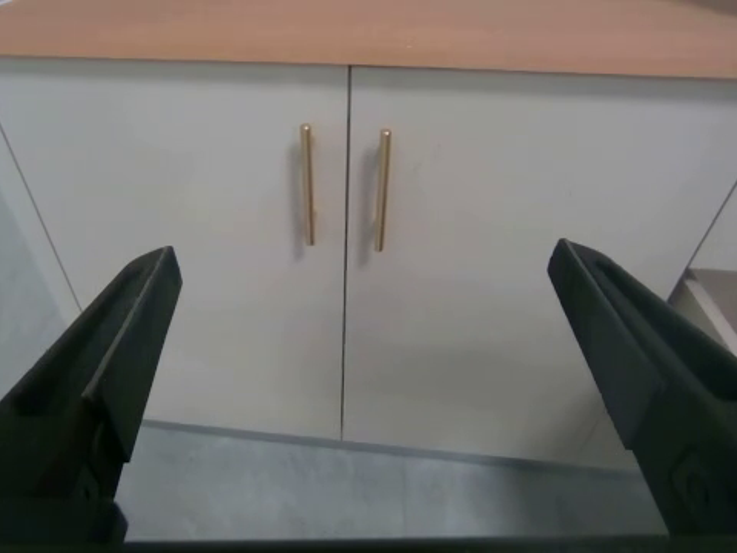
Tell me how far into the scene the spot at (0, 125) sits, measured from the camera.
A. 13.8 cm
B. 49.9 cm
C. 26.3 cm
B
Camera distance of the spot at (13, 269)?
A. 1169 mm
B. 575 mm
B
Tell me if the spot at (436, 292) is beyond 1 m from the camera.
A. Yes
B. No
B
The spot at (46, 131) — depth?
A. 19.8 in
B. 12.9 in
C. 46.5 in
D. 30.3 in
A
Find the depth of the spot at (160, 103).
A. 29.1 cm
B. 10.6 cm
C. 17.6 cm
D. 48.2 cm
D
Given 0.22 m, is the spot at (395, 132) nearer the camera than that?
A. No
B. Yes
A
